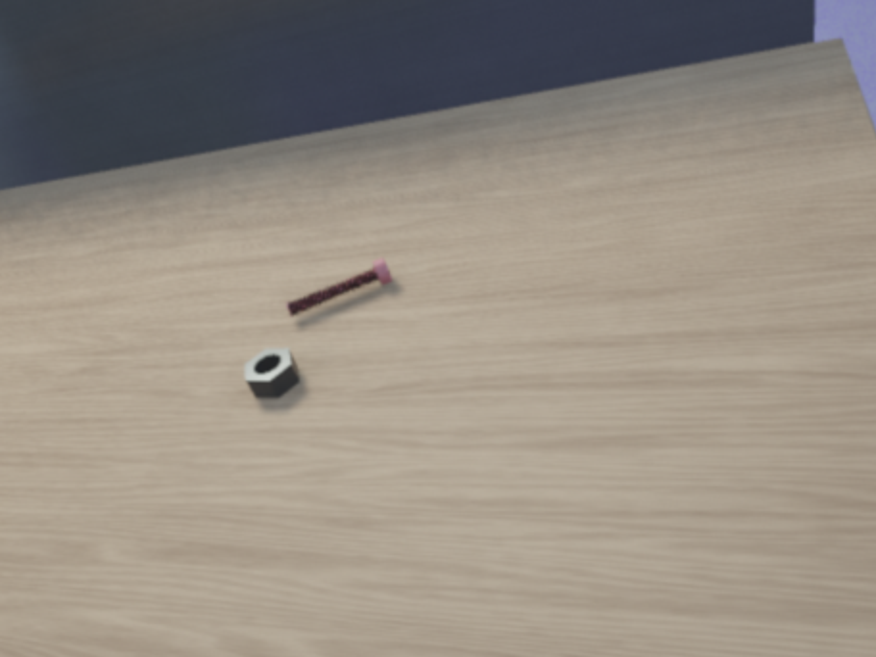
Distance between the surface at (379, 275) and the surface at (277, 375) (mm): 93
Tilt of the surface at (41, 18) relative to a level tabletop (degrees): 90
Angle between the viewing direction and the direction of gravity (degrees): 54
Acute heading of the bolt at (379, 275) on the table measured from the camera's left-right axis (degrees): 17
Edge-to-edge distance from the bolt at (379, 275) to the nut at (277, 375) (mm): 38
